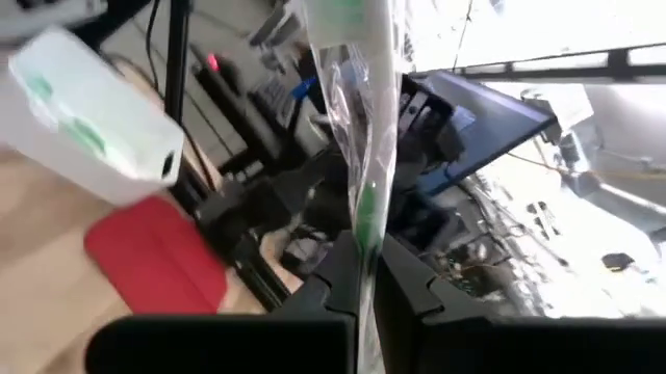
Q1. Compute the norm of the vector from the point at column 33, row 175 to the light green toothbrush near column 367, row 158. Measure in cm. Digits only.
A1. 42.9

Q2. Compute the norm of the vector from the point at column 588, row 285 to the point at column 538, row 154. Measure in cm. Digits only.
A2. 164.5

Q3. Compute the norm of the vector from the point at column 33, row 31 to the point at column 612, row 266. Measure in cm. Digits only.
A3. 482.4

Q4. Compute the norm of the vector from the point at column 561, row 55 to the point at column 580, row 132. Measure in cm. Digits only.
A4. 172.5

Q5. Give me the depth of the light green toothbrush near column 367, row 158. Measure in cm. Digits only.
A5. 9.2

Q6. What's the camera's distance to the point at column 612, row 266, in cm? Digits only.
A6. 365.4

